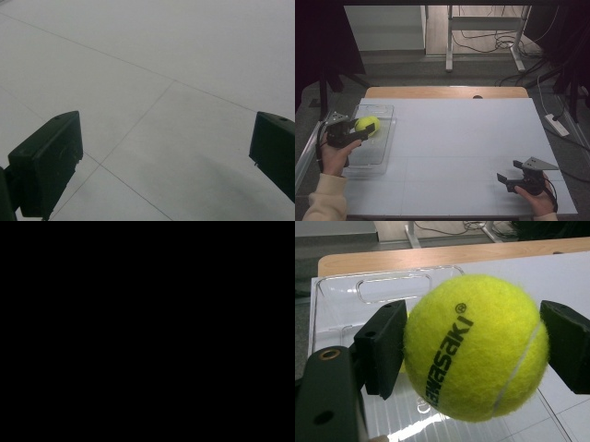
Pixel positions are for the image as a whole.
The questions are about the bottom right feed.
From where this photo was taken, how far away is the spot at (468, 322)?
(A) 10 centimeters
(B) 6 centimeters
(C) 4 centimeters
(B) 6 centimeters
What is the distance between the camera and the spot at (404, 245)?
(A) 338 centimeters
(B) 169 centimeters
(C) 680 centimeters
(B) 169 centimeters
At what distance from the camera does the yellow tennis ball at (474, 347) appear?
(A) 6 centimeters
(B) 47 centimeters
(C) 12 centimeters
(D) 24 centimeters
(A) 6 centimeters
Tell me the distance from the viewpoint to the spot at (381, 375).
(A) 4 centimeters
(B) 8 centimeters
(B) 8 centimeters
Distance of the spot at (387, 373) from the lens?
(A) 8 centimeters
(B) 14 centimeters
(A) 8 centimeters
